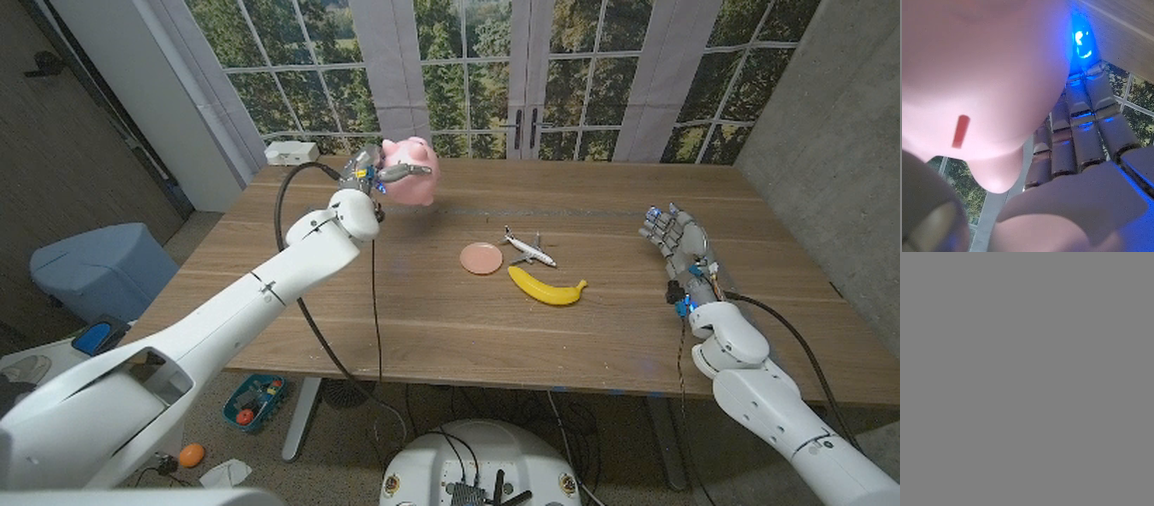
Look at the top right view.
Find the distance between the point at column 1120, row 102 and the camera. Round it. Approximately 48 centimetres
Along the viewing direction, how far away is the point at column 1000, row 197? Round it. Approximately 48 centimetres
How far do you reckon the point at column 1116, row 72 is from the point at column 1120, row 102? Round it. Approximately 8 centimetres
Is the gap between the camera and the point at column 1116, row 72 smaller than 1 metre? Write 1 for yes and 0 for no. 1
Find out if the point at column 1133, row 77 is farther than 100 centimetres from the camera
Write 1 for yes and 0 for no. 0
